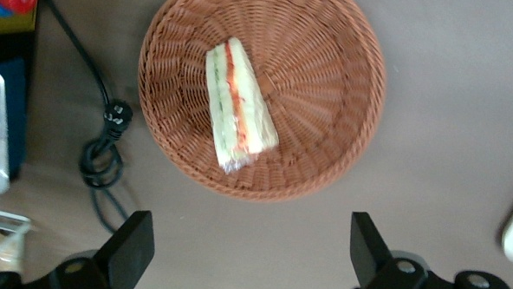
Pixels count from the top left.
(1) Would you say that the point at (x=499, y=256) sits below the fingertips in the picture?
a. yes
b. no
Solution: a
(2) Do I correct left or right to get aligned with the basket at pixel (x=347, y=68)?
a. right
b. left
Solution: a
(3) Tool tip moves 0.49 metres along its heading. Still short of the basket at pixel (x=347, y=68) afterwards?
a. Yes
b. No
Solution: b
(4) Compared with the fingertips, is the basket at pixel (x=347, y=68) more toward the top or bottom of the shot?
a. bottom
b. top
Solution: b
